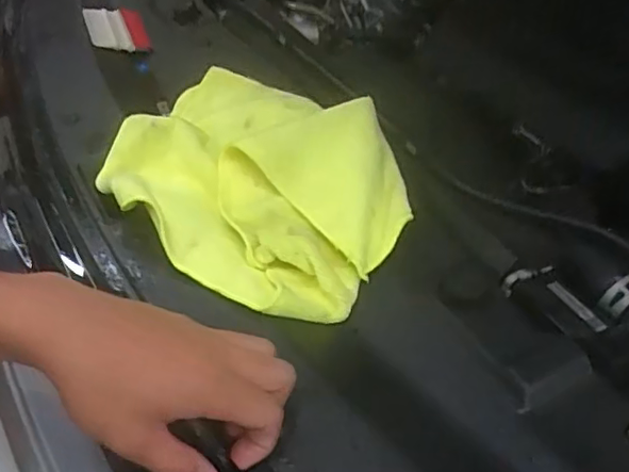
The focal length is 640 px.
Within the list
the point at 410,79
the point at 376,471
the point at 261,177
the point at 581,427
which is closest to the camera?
the point at 376,471

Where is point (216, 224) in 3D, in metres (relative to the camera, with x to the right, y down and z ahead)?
(-0.080, -0.009, 0.510)

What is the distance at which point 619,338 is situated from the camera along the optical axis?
0.471m

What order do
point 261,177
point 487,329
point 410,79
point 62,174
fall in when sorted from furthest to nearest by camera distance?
point 410,79
point 62,174
point 261,177
point 487,329

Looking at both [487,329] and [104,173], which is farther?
[104,173]

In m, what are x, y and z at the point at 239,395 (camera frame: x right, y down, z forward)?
(-0.041, 0.087, 0.342)

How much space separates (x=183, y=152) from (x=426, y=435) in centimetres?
31.8

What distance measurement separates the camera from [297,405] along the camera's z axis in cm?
39.0

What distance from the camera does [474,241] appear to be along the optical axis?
1.709ft

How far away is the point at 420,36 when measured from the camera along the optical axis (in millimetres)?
802

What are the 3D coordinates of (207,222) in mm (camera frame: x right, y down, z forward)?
(-89, -11, 514)

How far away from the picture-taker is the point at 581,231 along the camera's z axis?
52.2 centimetres

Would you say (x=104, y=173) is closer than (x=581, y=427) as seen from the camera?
No

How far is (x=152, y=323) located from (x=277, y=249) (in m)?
0.154

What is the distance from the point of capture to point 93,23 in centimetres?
79.3

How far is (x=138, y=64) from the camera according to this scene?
773 millimetres

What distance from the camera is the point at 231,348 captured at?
1.175ft

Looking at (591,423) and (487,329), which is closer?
(591,423)

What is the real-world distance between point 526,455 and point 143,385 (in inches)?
9.10

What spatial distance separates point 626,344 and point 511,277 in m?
0.088

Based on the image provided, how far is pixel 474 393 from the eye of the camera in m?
0.422

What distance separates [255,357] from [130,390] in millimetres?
81
